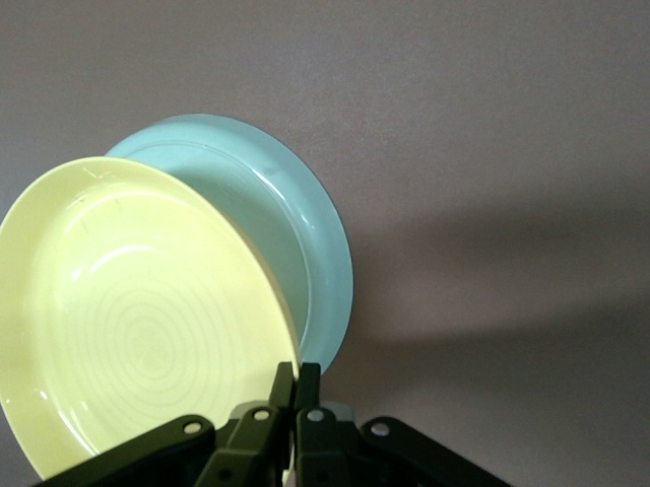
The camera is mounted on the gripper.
Query: which one is more distant the green plate seen at (296, 233) or pixel (351, 429)
Result: Comparing how far the green plate seen at (296, 233) and pixel (351, 429) are from the camera, the farther is the green plate seen at (296, 233).
Query: Depth of pixel (17, 323) from the viewer?
Result: From the viewpoint of this photo, pixel (17, 323) is 21.1 centimetres away.
Query: Which is farther away in this picture, pixel (210, 462) or pixel (498, 320)?
Result: Ranking pixel (210, 462) and pixel (498, 320) by depth, the farther comes out as pixel (498, 320).
Query: How much distance lies between pixel (351, 429) and the green plate seen at (296, 233), point to point?
Result: The estimated distance from the green plate seen at (296, 233) to pixel (351, 429) is 10.9 centimetres.
Query: how far is it pixel (328, 31) to pixel (229, 40)
Result: Pixel (328, 31) and pixel (229, 40) are 5.6 centimetres apart.
Query: Please give distance of pixel (143, 178) from pixel (210, 462).
Result: Pixel (210, 462) lies at a distance from pixel (143, 178) of about 12.7 centimetres.
Query: How far away from the viewer does pixel (143, 178) sit?
Result: The distance between the lens and pixel (143, 178) is 17.3 centimetres.
